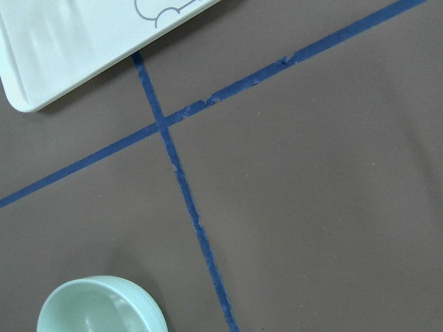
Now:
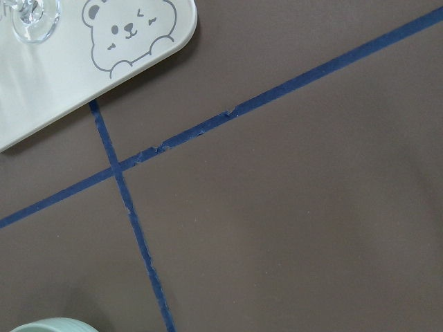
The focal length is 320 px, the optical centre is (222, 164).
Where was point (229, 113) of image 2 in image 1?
[287, 60]
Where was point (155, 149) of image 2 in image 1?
[204, 102]
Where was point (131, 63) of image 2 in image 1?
[178, 10]
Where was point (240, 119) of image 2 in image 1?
[299, 66]
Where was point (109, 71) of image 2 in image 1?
[154, 20]
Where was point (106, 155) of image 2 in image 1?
[150, 110]
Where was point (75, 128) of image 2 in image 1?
[117, 82]
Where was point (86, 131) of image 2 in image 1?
[129, 85]
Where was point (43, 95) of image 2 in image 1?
[83, 49]
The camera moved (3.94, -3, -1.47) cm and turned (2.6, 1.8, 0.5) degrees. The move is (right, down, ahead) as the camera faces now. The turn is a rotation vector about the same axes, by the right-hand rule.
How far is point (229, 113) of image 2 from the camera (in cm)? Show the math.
Same point in image 1: (287, 60)
Lens distortion: small
Corrected for the turn = (287, 60) rotated by (-2.6, -1.8, -0.5) degrees = (275, 76)
Shift in x = 275 − 229 = 46 px
Pixels from centre = 275 − 222 = 53 px
Depth = (focal length × move right − pixels from centre × move ahead) ÷ shift = (320 × 3.94 − 53 × (-1.47)) ÷ 46 = (1260.8 − (-77.91)) ÷ 46 = 1338.71 ÷ 46 = 29.1 cm
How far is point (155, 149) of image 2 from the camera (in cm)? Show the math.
Same point in image 1: (204, 102)
Lens distortion: small
Corrected for the turn = (204, 102) rotated by (-2.6, -1.8, -0.5) degrees = (194, 117)
Shift in x = 194 − 155 = 39 px
Pixels from centre = 194 − 222 = -28 px
Depth = (focal length × move right − pixels from centre × move ahead) ÷ shift = (320 × 3.94 − (-28) × (-1.47)) ÷ 39 = (1260.8 − 41.16) ÷ 39 = 1219.64 ÷ 39 = 31.3 cm
